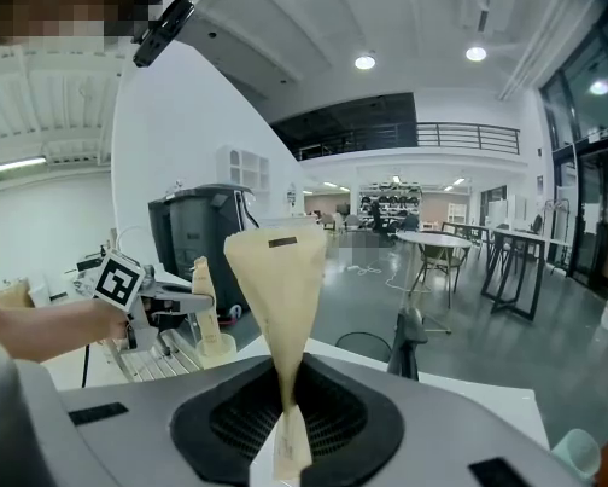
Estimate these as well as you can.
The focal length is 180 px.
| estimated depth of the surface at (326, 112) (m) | 6.5 |
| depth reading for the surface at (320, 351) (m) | 0.4 |
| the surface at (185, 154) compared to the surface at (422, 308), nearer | surface at (422, 308) |
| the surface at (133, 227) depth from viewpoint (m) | 1.0 |
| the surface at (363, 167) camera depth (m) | 5.8 |
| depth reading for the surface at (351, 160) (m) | 5.8 |
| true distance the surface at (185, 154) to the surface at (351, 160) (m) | 5.2 |
